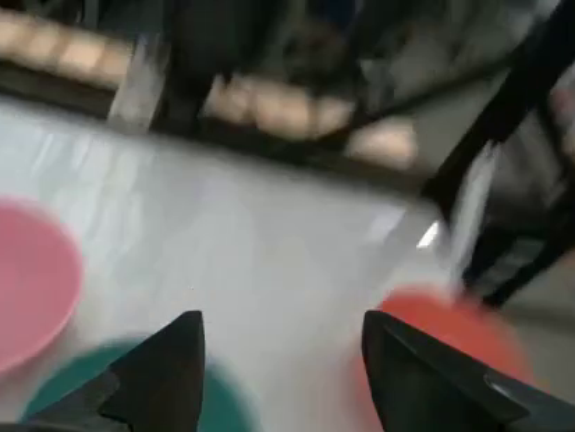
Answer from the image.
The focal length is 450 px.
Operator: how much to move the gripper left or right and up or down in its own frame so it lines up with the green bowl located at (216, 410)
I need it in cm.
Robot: Move the gripper 2.9 cm left and 16.2 cm down.
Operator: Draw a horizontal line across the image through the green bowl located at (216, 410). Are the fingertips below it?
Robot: No.
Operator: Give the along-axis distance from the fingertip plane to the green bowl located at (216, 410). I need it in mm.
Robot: It's 172 mm.
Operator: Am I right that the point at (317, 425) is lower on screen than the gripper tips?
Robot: Yes.
